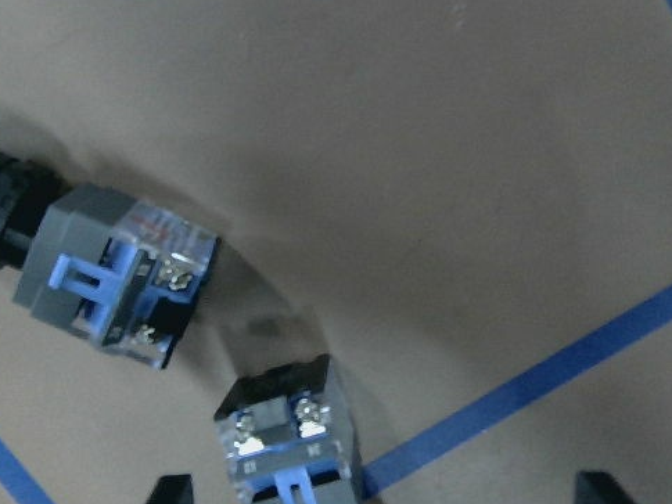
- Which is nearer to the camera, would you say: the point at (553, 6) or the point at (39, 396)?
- the point at (553, 6)
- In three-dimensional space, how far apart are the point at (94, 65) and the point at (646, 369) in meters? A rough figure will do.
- ~0.18 meters
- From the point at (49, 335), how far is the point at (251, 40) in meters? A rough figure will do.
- ~0.11 meters
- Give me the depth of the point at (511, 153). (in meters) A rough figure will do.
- ~0.18 meters
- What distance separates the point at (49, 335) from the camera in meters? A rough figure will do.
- ~0.19 meters
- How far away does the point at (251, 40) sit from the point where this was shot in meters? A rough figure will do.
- ~0.17 meters
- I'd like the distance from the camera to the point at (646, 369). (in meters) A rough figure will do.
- ~0.19 meters
